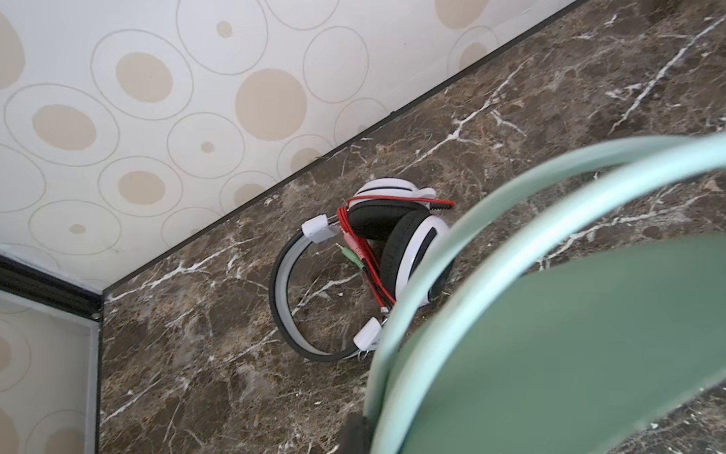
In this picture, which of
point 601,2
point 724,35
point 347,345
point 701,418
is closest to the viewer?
point 701,418

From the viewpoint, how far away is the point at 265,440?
379 mm

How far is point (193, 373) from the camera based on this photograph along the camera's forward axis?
451mm

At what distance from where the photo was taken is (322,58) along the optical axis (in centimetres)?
50.4

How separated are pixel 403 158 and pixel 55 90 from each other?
427 mm

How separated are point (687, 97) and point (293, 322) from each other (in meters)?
0.561

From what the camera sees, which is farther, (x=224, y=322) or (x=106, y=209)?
(x=106, y=209)

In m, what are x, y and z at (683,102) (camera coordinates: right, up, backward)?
(0.404, 0.146, -0.416)

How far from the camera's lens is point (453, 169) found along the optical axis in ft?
1.569

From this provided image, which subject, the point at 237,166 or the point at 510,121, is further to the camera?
the point at 237,166

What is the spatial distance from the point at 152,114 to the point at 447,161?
401 mm

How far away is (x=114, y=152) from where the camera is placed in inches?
18.79

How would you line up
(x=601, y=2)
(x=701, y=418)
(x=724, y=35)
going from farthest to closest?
(x=601, y=2) → (x=724, y=35) → (x=701, y=418)

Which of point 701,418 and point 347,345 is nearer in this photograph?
point 701,418

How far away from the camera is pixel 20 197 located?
1.529 ft

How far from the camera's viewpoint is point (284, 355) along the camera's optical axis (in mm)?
423

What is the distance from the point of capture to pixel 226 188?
1.900ft

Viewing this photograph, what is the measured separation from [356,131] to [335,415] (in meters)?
0.421

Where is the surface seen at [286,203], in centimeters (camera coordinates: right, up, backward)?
(-12.0, 3.5, -54.9)

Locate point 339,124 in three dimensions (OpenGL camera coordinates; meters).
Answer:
(-0.038, 0.160, -0.585)

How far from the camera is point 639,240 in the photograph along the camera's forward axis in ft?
1.161

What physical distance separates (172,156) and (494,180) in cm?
45.7

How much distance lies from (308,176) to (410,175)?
17.1 cm
